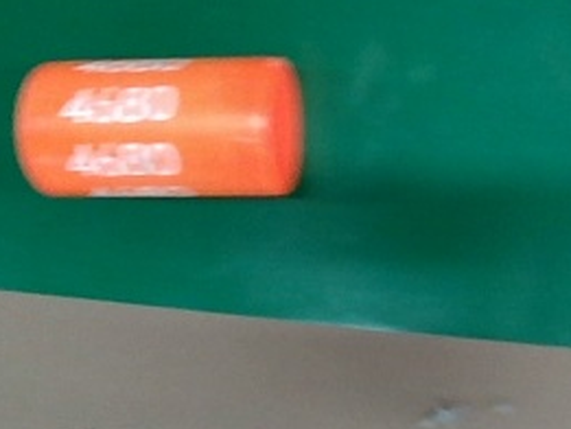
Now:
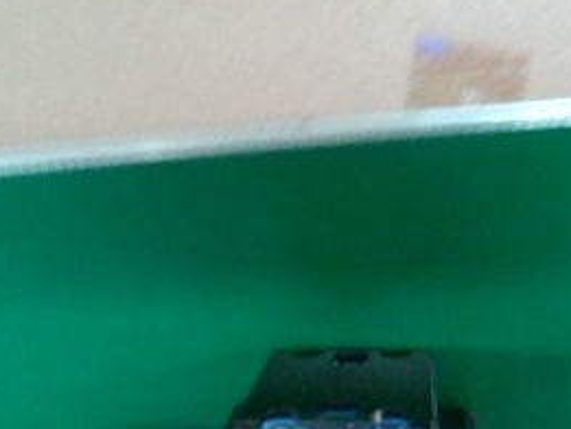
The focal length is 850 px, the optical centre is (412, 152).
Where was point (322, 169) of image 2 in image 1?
out of view
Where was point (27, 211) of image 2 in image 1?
out of view
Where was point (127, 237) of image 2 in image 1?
out of view
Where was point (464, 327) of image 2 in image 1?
out of view
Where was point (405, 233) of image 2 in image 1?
out of view
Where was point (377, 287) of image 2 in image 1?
out of view
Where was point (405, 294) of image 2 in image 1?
out of view
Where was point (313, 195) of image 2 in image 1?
out of view
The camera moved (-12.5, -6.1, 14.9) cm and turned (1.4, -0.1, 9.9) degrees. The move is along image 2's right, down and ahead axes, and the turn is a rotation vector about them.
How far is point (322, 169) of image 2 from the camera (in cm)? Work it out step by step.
Match in image 1: out of view, so can't triangulate
Estimated depth ~ 14.5 cm
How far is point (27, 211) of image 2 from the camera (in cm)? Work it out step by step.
Match in image 1: out of view, so can't triangulate
Estimated depth ~ 14.8 cm
